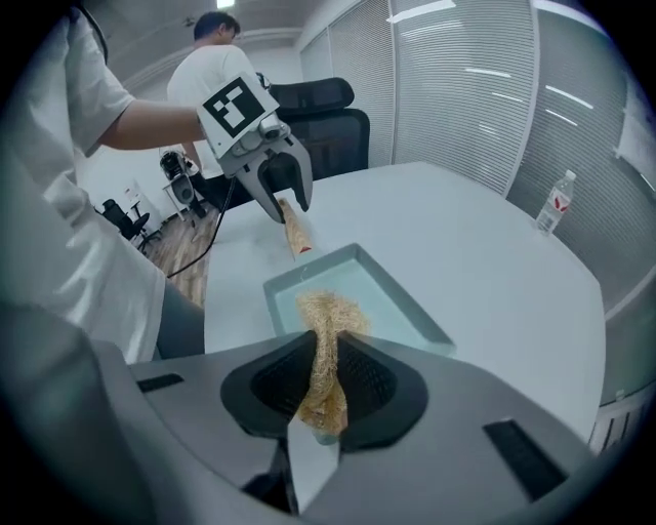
Find the distance between the spot at pixel 262,353 and the camera. Report lengths in mm. Format: JSON
Answer:
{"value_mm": 65}
What distance separates the scrubber at 322,318 from the camera? Report lengths in mm. Format: JSON
Answer:
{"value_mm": 109}
Please tell me the depth of the pan floor at 390,298 as seen from the camera. Report lengths in mm. Format: JSON
Answer:
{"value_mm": 180}
Next, the distance between the spot at pixel 245,329 and the scrubber at 322,318. Report lengths in mm. Format: JSON
Answer:
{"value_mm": 127}
